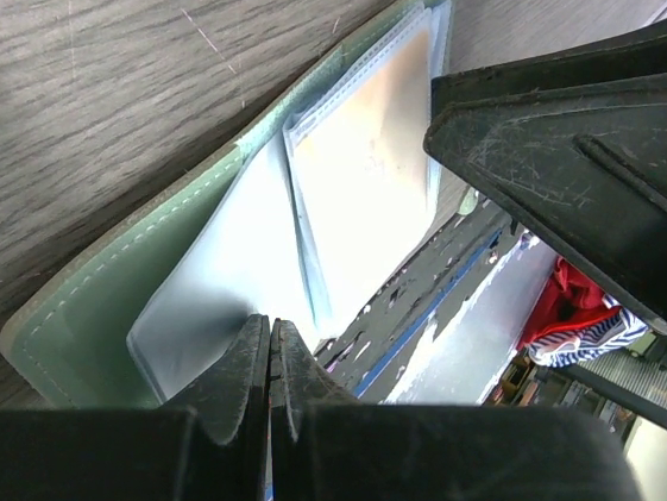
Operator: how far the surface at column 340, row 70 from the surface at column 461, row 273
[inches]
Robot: About 8.7 inches.
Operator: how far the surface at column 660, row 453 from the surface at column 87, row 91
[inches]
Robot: About 195.3 inches.
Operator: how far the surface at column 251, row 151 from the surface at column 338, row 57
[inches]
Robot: About 1.4 inches.
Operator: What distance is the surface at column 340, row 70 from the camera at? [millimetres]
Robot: About 131 millimetres.
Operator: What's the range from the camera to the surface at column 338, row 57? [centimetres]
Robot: About 12.9 centimetres.
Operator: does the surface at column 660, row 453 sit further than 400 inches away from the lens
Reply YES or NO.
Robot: NO.
